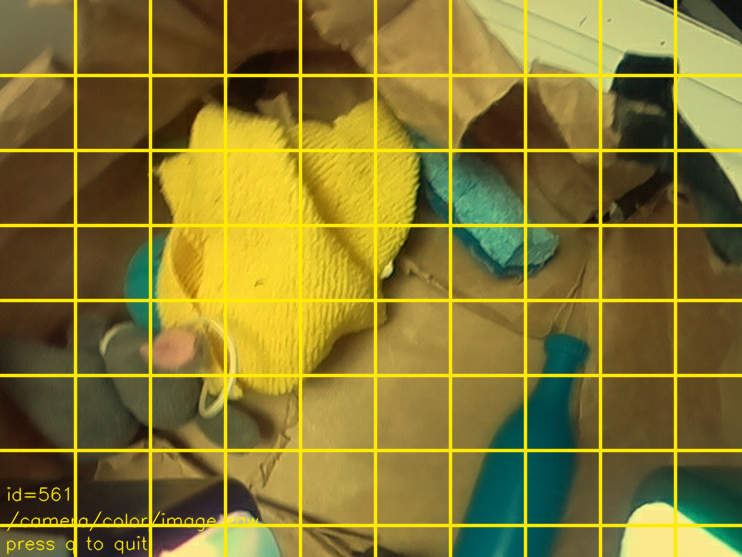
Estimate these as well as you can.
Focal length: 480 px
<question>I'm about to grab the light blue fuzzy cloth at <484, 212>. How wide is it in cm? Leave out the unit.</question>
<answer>2.9</answer>
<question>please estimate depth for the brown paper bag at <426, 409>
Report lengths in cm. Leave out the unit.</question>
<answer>19.1</answer>
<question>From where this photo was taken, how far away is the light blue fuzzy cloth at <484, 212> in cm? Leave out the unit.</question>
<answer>16.9</answer>
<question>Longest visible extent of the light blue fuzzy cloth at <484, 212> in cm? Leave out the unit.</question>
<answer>7.0</answer>
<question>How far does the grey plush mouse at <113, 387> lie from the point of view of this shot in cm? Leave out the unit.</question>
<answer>15.5</answer>
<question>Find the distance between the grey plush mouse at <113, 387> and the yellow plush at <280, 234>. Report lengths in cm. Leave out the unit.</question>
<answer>7.9</answer>
